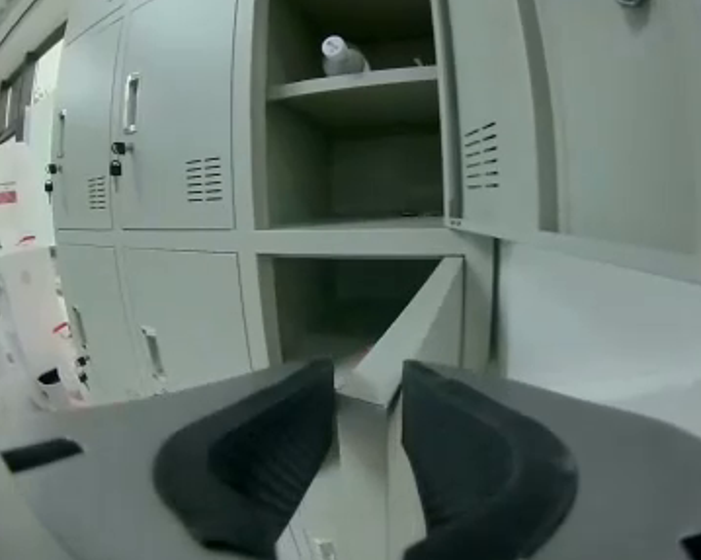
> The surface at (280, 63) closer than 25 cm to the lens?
Nope
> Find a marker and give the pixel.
Not in frame
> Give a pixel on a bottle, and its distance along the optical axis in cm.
(346, 57), 32 cm
